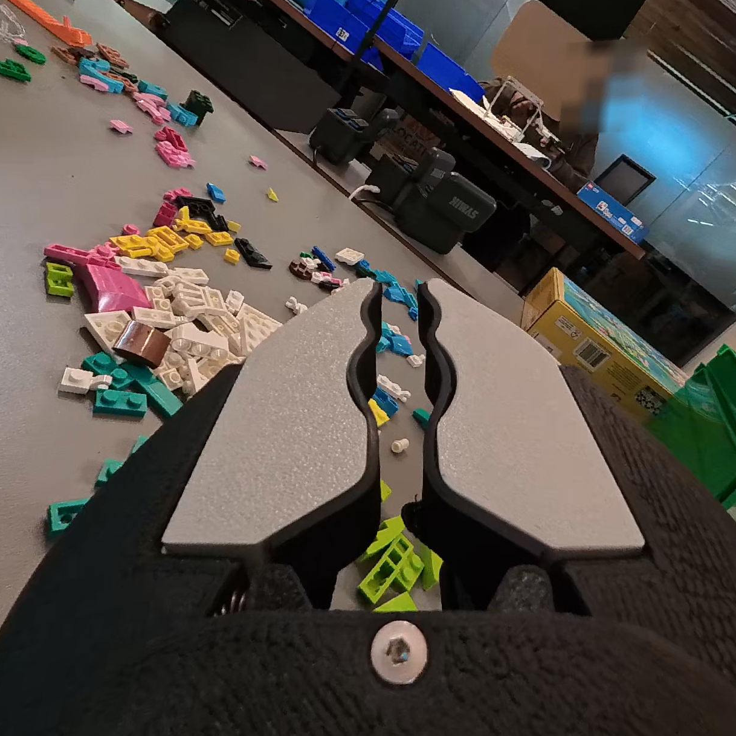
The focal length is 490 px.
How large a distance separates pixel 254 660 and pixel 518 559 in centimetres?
3.4

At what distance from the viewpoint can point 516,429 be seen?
8.1 cm

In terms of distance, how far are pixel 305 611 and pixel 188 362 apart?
16.0cm

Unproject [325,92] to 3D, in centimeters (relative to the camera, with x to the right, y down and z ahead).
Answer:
(-5.2, -36.5, 60.7)

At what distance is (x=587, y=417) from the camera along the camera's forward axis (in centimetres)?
8.2

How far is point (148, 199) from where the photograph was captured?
284 mm

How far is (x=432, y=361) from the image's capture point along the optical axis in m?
0.100

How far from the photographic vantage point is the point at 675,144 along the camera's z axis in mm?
3141

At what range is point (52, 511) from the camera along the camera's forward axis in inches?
5.48

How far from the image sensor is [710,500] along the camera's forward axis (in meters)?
0.068

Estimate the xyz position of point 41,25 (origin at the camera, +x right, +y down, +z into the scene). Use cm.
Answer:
(-24.8, -26.6, 36.8)

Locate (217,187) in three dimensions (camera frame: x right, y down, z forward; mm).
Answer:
(-106, -133, 348)

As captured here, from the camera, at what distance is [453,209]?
0.514m

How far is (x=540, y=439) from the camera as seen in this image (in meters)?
0.079
